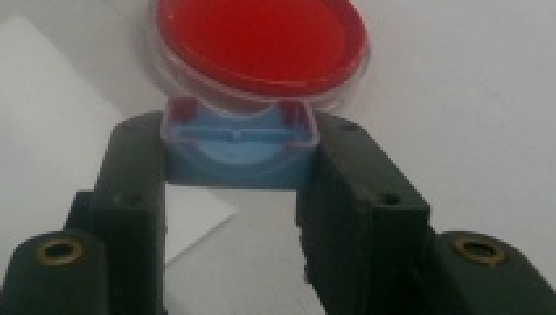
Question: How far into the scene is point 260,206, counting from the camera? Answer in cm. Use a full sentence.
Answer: Relative to the camera, point 260,206 sits at a depth of 16.6 centimeters.

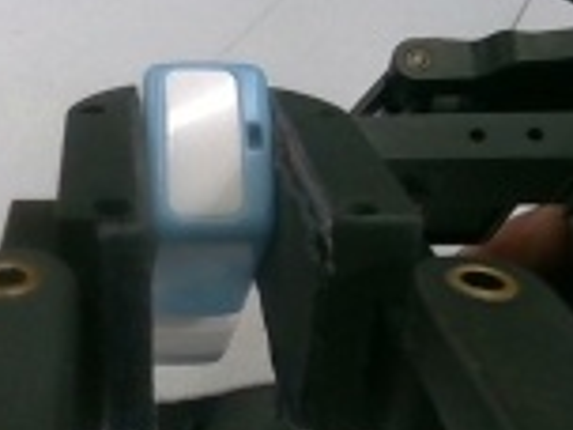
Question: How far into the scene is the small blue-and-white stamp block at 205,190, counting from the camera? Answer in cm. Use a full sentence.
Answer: Relative to the camera, the small blue-and-white stamp block at 205,190 sits at a depth of 10.3 centimeters.

